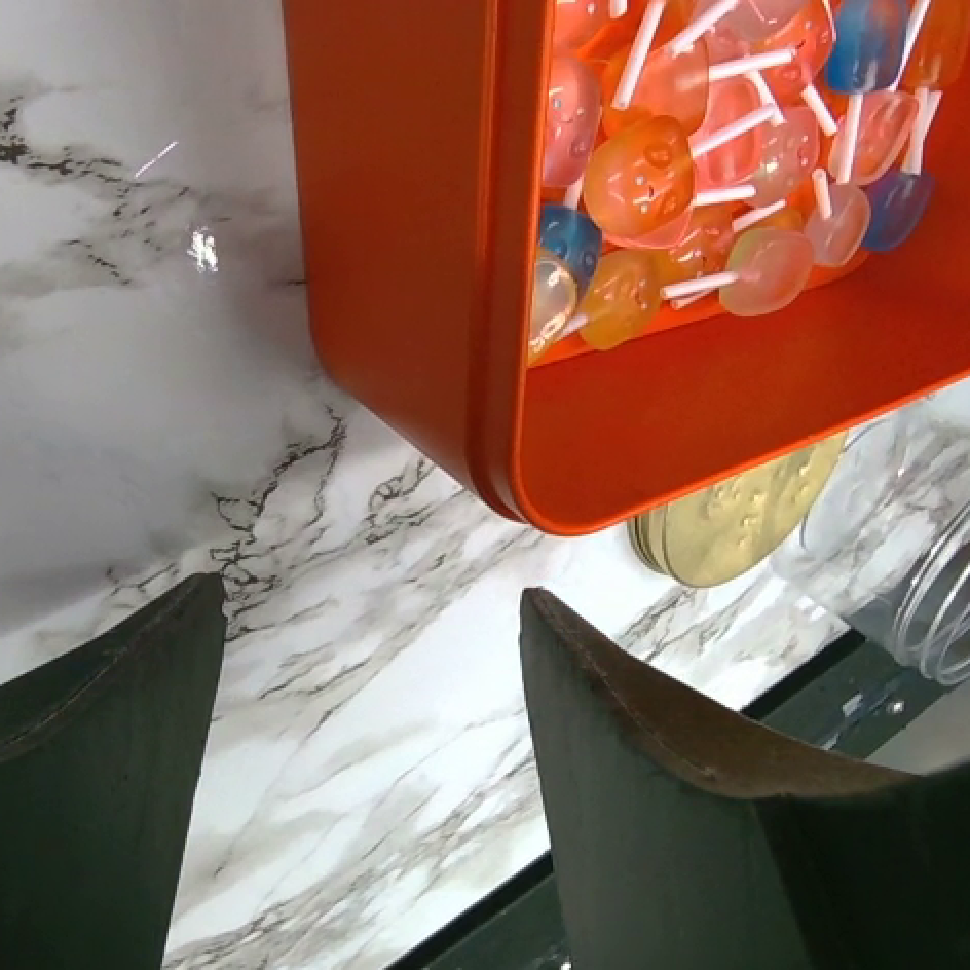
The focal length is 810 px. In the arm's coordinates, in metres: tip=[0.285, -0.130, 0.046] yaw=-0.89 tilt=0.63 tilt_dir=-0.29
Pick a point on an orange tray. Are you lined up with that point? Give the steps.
Orange tray: pixel (418, 93)
Where the gripper would land if lowered straight down: (294, 525)
Offset right in the picture ≈ 0.004 m
Offset up in the picture ≈ 0.084 m
Picture right, in the arm's axes = (cos(yaw), sin(yaw)) = (cos(-0.89), sin(-0.89)) = (0.629, -0.777)
Picture up, in the arm's axes = (-sin(yaw), cos(yaw)) = (0.777, 0.629)
Move = offset right · picture right + offset up · picture up = 0.004 · (0.629, -0.777) + 0.084 · (0.777, 0.629) = (0.068, 0.050) m
New position = tip + move = (0.285, -0.130) + (0.068, 0.050) = (0.353, -0.080) m
Length of the move = √(0.068² + 0.050²) = 0.084 m
Lined up (within 0.02 m)? 0.084 ≥ 0.02, so no
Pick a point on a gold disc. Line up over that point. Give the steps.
Gold disc: pixel (710, 535)
Where the gripper would land if lowered straight down: (294, 525)
Offset right in the picture ≈ 0.129 m
Offset up in the picture ≈ -0.041 m
Picture right, in the arm's axes = (cos(yaw), sin(yaw)) = (cos(-0.89), sin(-0.89)) = (0.629, -0.777)
Picture up, in the arm's axes = (-sin(yaw), cos(yaw)) = (0.777, 0.629)
Move = offset right · picture right + offset up · picture up = 0.129 · (0.629, -0.777) + (-0.041) · (0.777, 0.629) = (0.049, -0.126) m
New position = tip + move = (0.285, -0.130) + (0.049, -0.126) = (0.334, -0.256) m
Length of the move = √(0.049² + (-0.126)²) = 0.135 m
Lined up before moving (within 0.02 m)? 0.135 ≥ 0.02, so no
